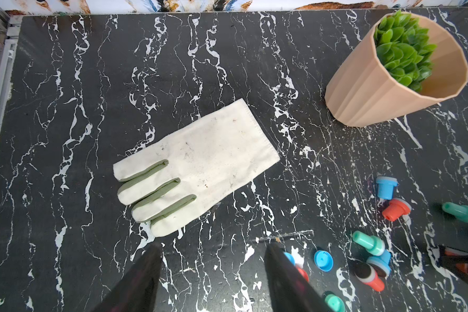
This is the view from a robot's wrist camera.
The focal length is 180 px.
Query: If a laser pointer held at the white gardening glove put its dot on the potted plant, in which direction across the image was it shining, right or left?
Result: right
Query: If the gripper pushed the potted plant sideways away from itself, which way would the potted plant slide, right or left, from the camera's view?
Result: right
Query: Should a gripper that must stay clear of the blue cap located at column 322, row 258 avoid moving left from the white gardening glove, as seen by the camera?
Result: no
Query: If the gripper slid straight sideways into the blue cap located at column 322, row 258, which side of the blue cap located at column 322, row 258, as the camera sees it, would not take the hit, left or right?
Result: right
